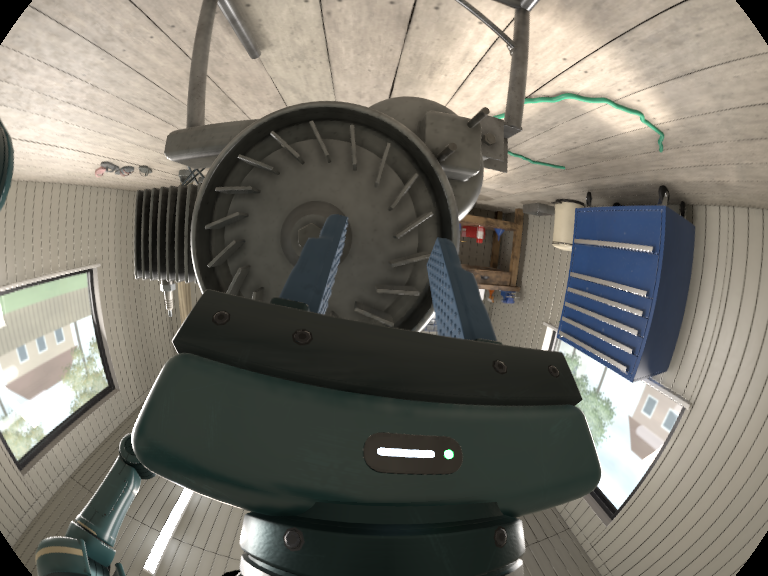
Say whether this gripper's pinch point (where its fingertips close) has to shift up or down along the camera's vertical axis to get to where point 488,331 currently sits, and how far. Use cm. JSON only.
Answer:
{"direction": "down", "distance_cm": 4.2}

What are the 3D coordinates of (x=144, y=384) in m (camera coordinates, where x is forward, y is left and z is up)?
(2.327, 2.972, -1.197)

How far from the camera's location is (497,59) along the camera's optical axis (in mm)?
437

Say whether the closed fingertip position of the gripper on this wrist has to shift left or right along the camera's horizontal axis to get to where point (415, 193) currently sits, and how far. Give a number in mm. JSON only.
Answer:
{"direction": "right", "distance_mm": 26}

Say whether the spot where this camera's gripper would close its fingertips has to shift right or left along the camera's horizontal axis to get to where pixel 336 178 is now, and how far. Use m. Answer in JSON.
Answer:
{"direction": "left", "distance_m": 0.042}

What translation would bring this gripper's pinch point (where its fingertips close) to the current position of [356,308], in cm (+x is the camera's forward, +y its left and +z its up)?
(6.0, 2.4, -4.2)

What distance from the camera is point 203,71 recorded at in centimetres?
23.5

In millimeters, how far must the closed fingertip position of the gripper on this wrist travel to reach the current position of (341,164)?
102

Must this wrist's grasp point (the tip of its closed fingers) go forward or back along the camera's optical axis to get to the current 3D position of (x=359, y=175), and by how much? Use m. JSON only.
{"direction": "forward", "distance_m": 0.060}

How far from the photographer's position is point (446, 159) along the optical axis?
22.1 centimetres

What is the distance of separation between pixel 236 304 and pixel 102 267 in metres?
3.231

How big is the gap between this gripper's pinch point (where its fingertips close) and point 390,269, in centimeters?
7.8

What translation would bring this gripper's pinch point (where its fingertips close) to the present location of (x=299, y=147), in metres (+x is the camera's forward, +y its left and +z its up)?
(0.051, 0.074, 0.092)

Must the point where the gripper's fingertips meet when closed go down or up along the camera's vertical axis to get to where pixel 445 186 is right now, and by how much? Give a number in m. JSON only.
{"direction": "up", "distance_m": 0.058}

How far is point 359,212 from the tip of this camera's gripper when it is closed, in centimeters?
7.7

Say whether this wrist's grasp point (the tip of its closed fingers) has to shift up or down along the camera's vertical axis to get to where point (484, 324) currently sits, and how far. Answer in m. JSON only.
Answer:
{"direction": "down", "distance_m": 0.039}

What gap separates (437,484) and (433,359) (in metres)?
0.030

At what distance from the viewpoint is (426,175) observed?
23.2cm

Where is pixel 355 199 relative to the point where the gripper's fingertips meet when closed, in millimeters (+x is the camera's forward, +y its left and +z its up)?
(62, 26, 46)

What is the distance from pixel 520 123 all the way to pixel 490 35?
288mm
